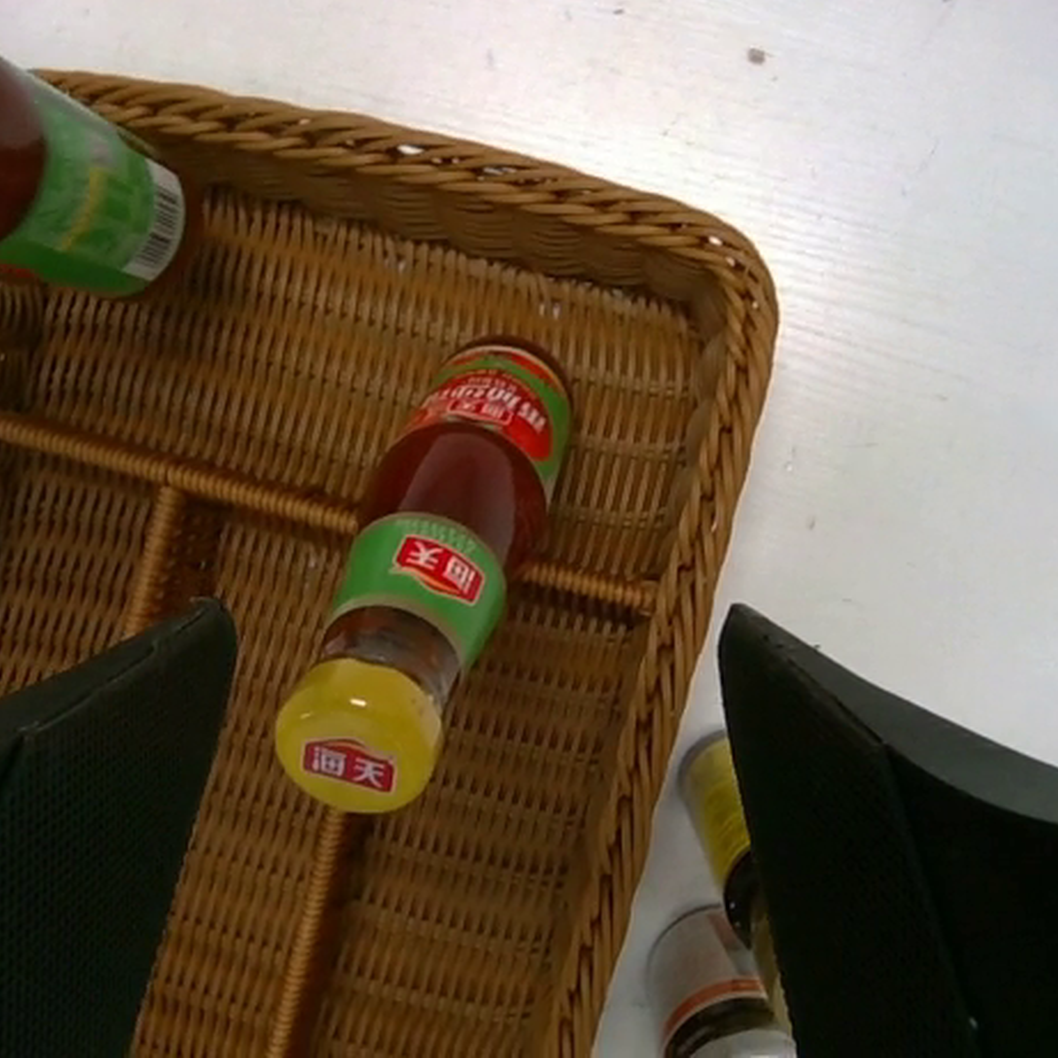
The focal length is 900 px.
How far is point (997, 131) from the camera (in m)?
0.334
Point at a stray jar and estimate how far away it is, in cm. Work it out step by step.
Location: (453, 519)
Opposite edges: (356, 541), (500, 607)
Size in the image = √((500 - 356)² + (607 - 541)²) = 158 px
Real size ≈ 3.9 cm
Depth = focal length · real size / size in the image = 900 · 3.9 / 158 = 22.2 cm
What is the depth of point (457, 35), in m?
0.350
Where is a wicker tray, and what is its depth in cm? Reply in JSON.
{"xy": [95, 462], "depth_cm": 30.9}
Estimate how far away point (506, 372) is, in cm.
29.3
